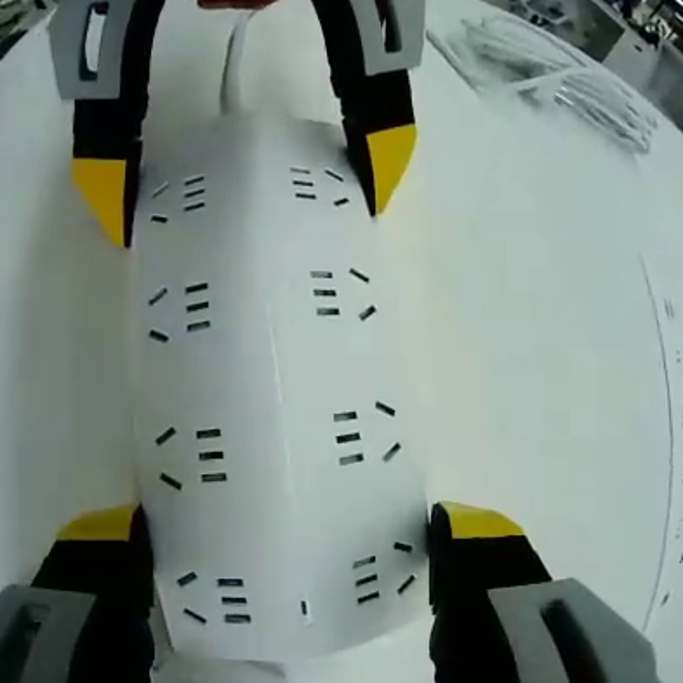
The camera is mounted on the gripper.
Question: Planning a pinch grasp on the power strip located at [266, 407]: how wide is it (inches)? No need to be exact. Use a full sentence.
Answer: To grasp the power strip located at [266, 407], the gripper must open about 3 inches.

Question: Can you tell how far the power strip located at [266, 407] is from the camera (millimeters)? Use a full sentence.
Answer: The camera sees the power strip located at [266, 407] at a depth of 104 millimeters.

